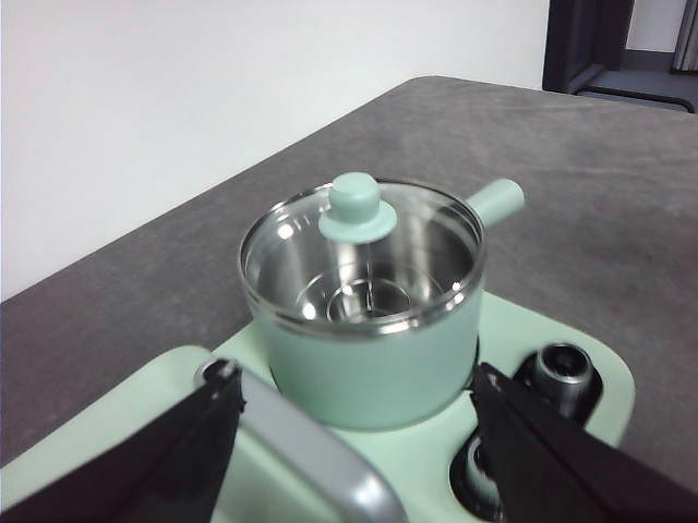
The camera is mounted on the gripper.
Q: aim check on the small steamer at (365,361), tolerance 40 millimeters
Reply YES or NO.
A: NO
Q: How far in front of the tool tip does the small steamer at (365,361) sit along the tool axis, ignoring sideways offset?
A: The small steamer at (365,361): 0.130 meters.
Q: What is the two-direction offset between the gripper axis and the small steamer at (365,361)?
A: The gripper should go 0.004 meters right and 0.075 meters down.
